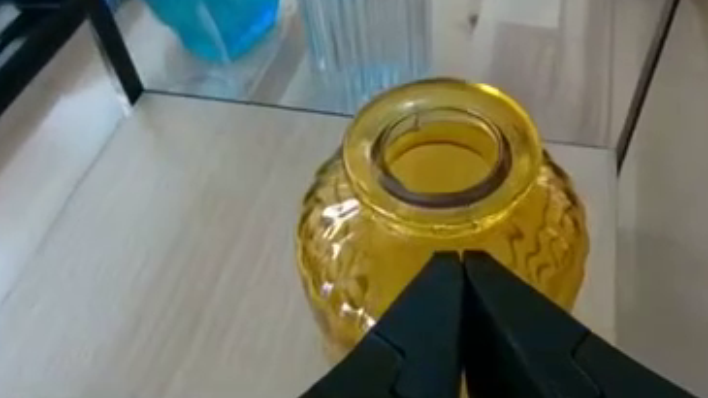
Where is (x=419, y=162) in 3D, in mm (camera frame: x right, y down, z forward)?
(14, -8, 129)

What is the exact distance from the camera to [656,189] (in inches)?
10.73

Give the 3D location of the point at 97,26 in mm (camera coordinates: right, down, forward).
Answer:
(-97, -66, 246)

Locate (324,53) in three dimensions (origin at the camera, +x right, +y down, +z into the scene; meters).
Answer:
(-0.012, -0.065, 0.280)

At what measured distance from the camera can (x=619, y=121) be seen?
299 mm

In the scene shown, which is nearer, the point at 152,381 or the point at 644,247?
the point at 152,381

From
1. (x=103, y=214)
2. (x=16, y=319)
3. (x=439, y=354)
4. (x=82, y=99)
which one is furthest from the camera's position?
(x=82, y=99)

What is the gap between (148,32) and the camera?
0.37 metres

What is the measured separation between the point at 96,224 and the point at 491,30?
0.756 feet

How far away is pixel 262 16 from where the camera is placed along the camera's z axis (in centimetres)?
35.2

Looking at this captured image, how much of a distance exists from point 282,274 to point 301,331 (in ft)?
0.07

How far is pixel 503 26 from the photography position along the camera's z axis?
351 millimetres

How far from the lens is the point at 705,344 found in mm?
228

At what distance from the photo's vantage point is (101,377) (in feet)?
0.66

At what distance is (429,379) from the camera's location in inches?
2.51

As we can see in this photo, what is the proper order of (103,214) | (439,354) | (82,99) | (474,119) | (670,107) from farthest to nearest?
1. (82,99)
2. (670,107)
3. (103,214)
4. (474,119)
5. (439,354)

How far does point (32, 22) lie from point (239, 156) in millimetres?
198

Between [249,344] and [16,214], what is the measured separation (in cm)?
16.1

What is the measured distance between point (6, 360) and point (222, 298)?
6.8 cm

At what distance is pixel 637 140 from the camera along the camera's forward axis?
0.951ft

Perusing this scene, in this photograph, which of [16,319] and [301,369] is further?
[16,319]

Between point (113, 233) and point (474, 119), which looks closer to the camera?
point (474, 119)

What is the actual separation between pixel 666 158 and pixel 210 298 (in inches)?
8.35
